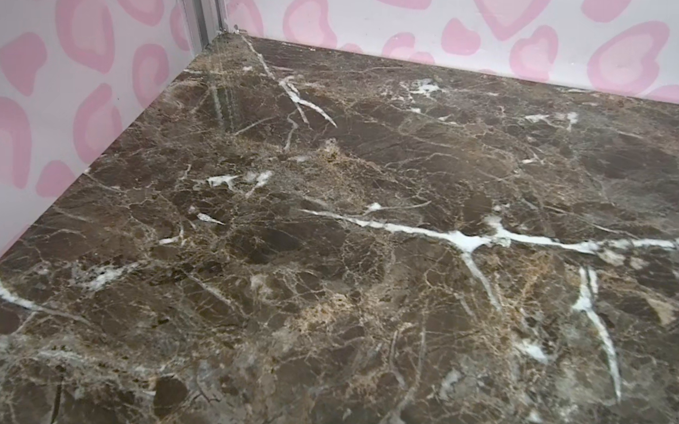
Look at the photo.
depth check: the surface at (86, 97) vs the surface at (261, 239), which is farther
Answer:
the surface at (86, 97)
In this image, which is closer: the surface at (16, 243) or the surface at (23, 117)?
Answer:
the surface at (16, 243)
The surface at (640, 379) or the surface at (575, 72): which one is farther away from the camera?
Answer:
the surface at (575, 72)
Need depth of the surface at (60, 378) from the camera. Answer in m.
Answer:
0.168 meters
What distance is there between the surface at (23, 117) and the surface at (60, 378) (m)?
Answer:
0.190 meters
